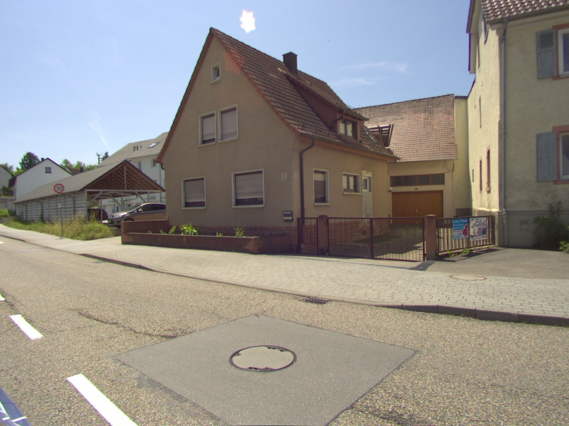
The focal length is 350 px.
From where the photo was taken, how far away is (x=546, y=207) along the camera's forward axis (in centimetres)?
1141

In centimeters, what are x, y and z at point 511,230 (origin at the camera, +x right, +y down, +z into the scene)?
(731, 56, 1173)

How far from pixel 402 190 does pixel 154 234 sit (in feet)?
58.2

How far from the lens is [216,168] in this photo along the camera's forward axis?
50.7 ft

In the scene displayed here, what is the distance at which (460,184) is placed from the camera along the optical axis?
2485 centimetres

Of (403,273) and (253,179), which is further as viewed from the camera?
(253,179)

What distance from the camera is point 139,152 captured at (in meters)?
48.7

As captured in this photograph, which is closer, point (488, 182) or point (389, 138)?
point (488, 182)

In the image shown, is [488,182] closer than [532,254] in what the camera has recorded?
No

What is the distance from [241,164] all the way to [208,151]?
219 cm

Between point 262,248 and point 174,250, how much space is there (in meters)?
3.58

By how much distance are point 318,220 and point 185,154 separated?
7.99m

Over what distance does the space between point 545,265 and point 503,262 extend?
0.87 meters

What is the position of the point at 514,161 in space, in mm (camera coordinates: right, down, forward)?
(7418, -1611, 11738)

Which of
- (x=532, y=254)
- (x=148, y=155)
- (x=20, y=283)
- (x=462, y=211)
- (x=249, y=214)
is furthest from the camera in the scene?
(x=148, y=155)

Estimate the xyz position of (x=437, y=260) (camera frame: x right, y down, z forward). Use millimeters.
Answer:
(4259, 1297, 10051)

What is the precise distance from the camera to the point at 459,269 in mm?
8445

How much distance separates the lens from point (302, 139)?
12.8m

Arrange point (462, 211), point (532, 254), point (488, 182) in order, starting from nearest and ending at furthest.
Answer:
point (532, 254) → point (488, 182) → point (462, 211)

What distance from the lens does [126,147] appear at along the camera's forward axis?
2347 inches

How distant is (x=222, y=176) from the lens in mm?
15191

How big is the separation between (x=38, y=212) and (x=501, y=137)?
39239 millimetres

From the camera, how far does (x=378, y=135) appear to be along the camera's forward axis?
22.7 m
